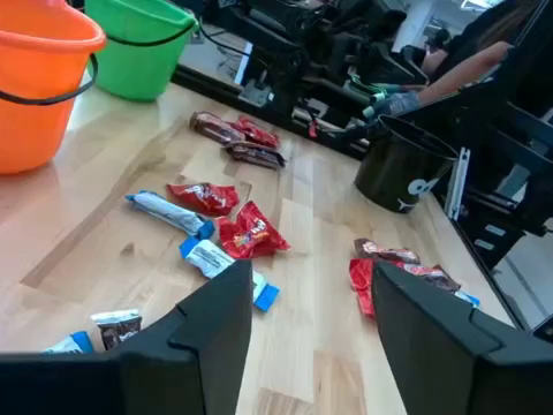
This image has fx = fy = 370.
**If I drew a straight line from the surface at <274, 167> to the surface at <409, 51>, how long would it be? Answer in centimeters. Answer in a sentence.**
I'd say 29.9 cm.

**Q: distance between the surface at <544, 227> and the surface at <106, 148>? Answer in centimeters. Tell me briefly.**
Approximately 89.2 cm.

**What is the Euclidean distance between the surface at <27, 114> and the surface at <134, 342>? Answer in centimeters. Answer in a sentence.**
My estimate is 30.3 cm.

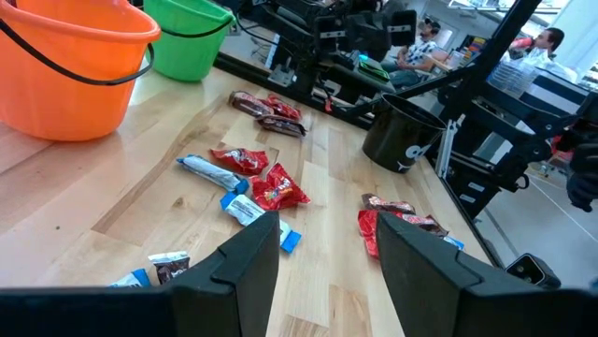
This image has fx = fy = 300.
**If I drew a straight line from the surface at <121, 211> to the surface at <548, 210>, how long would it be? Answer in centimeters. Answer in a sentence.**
I'd say 473.5 cm.

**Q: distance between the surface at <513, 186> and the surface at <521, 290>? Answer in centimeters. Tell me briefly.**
Approximately 94.0 cm.

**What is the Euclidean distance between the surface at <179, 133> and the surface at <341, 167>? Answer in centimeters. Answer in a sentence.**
My estimate is 27.1 cm.

